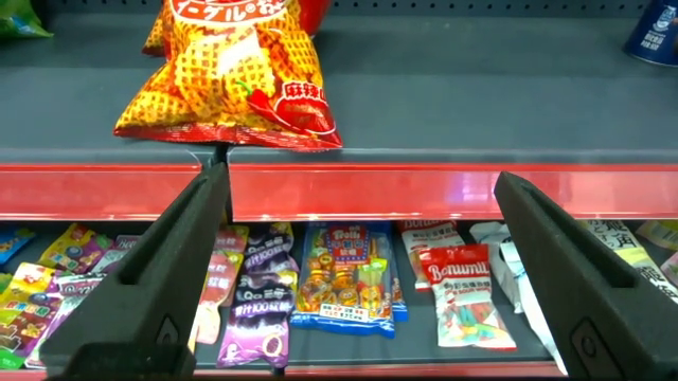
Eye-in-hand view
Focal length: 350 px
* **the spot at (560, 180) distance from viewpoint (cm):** 24.7
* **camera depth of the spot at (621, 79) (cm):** 34.2
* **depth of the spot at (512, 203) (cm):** 11.6
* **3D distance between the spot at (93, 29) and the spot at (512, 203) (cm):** 49.1
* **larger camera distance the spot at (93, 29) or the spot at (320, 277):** spot at (320, 277)
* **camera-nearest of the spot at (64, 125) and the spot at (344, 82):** spot at (64, 125)
